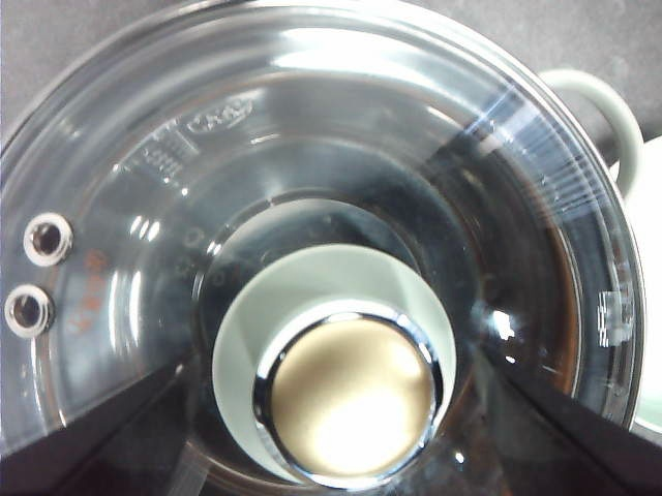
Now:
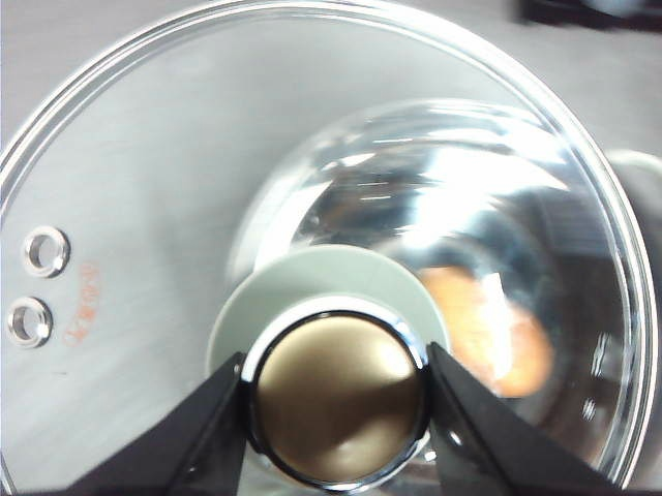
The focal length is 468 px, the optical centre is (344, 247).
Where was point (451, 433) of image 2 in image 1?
on the gripper
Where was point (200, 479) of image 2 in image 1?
on the gripper
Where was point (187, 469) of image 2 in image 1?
on the gripper
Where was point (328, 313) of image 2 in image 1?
moved
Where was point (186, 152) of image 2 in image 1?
out of view
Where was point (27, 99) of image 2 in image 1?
out of view
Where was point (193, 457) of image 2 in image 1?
on the gripper
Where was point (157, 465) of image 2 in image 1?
on the gripper
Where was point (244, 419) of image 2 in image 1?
on the gripper
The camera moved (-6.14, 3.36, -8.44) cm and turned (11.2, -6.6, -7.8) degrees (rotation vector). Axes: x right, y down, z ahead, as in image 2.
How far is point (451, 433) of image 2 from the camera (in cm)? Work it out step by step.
In image 1: it moves with the camera, so can't triangulate
Depth ≈ 9.9 cm
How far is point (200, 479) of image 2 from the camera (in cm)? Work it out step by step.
In image 1: it moves with the camera, so can't triangulate
Depth ≈ 8.5 cm
